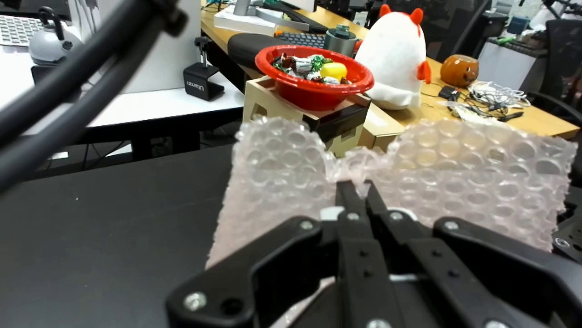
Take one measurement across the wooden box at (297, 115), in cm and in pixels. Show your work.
Physical span ~ 19.2 cm
Opposite edges: (244, 105), (362, 128)
Apparent span = sqrt((362 - 244)**2 + (128 - 105)**2) = 120 px
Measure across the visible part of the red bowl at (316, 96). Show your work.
Physical span ~ 14.8 cm
Opposite edges: (260, 70), (369, 88)
Apparent span = sqrt((369 - 260)**2 + (88 - 70)**2) = 110 px
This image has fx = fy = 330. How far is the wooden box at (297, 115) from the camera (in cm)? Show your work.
Depth = focal length * physical span / apparent span = 330 * 19.2 / 120 = 52.8 cm
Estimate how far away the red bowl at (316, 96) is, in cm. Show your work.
Depth = focal length * physical span / apparent span = 330 * 14.8 / 110 = 44.4 cm
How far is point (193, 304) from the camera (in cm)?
8.4
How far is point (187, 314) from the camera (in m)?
0.08
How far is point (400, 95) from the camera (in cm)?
74.1
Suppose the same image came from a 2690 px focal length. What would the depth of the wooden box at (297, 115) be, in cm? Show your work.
Depth = focal length * physical span / apparent span = 2690 * 19.2 / 120 = 430.4 cm
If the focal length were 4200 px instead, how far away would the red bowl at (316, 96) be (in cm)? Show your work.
Depth = focal length * physical span / apparent span = 4200 * 14.8 / 110 = 565.1 cm
